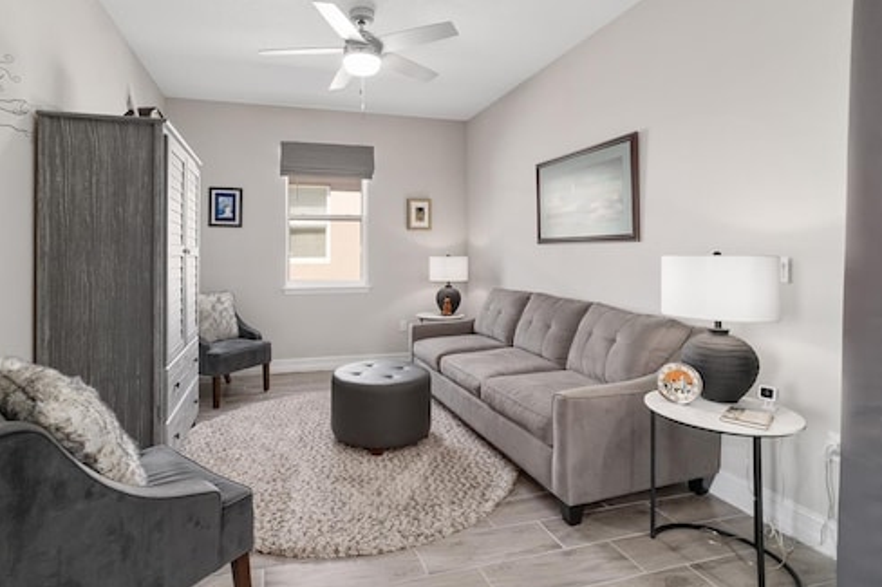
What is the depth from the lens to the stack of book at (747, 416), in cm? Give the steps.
Edge pixels: (723, 412), (772, 421)
Real size across the line of sight ≈ 19.1 cm
Size in the image = √((772 − 723)² + (421 − 412)²) = 50 px
Focal length ≈ 490 px
Depth = focal length × real size ÷ size in the image = 490 × 19.1 ÷ 50 = 187.2 cm
